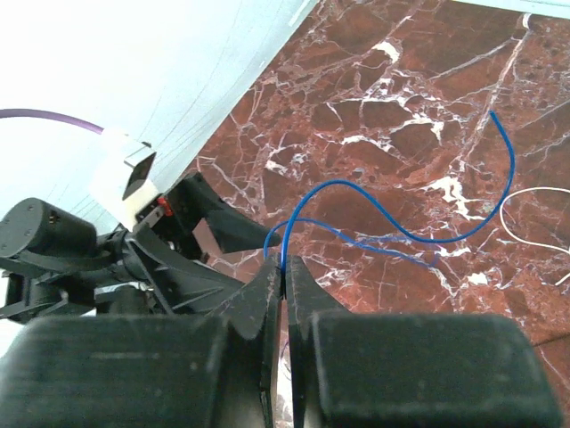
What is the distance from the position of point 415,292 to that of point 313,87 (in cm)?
42.2

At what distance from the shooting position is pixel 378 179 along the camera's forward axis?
1.742ft

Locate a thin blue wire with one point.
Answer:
(384, 211)

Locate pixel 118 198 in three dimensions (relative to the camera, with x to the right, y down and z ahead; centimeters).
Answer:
(-14.3, -1.5, 29.4)

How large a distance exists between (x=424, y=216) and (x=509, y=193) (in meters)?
0.106

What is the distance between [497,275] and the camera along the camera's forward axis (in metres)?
0.413

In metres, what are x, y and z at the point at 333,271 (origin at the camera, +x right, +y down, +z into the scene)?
(0.068, 0.080, 0.513)

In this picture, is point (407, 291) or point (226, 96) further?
point (226, 96)

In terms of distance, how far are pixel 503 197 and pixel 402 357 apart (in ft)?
1.605

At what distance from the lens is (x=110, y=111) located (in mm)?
652

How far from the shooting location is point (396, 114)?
1.829 ft

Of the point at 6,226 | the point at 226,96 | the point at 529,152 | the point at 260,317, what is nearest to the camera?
the point at 260,317

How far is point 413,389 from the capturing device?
29 millimetres

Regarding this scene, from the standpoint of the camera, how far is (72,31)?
21.70 inches

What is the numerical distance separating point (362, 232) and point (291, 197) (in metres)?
0.143

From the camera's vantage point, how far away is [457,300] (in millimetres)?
424

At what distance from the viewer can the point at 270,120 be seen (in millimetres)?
687
